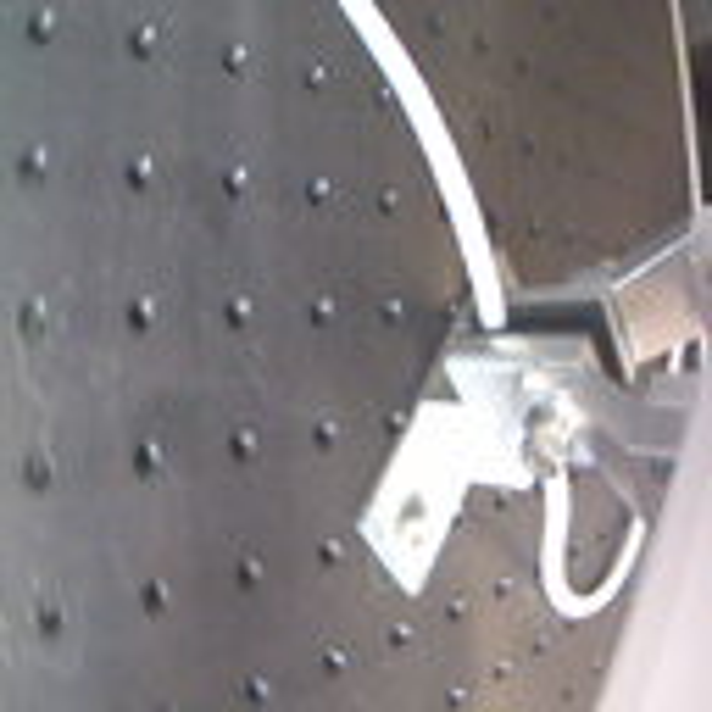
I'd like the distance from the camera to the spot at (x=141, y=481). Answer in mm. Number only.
127
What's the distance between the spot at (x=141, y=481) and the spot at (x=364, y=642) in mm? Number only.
76
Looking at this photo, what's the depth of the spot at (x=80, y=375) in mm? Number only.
119
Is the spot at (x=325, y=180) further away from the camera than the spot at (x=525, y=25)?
No
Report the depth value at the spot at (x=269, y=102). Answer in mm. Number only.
148
